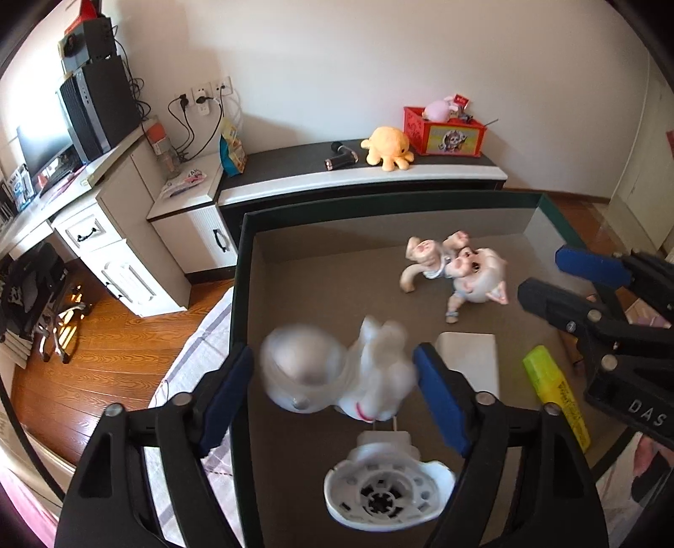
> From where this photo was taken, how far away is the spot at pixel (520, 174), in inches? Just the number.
51.4
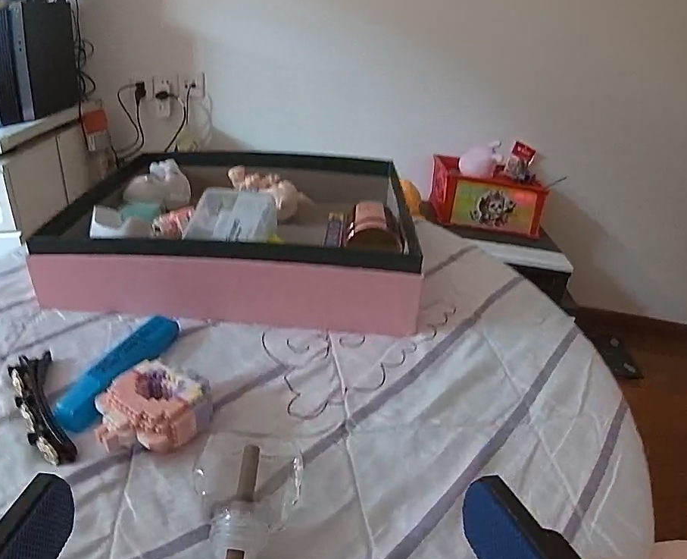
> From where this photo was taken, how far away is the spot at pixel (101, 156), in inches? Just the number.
52.8
